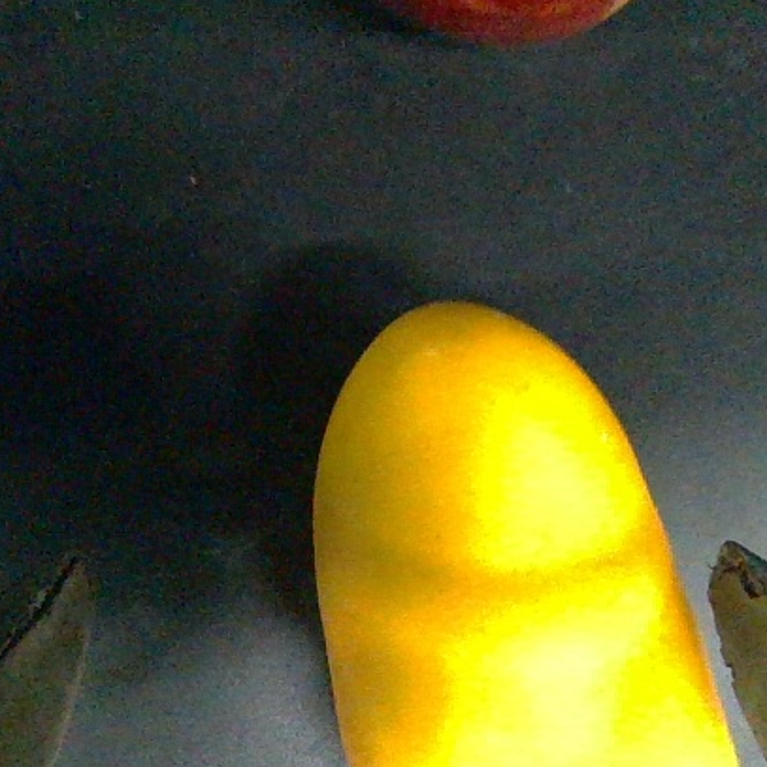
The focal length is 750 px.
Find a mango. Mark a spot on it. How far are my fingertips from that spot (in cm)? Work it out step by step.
Where the fingertips would meet: pixel (383, 562), depth ≈ 10.0 cm
Mango: pixel (513, 592), depth ≈ 9.7 cm
Forward = object depth - fingertip depth = 9.7 - 10.0 = -0.3 cm
Right of the fingertips ≈ 1.7 cm
Down from the fingertips ≈ 0.3 cm
Distance = √(forward² + right² + down²) = √((-0.3)² + 1.7² + 0.3²) = 1.8 cm
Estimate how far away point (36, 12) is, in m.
0.168
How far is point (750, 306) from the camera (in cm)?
16.9
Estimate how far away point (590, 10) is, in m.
0.137
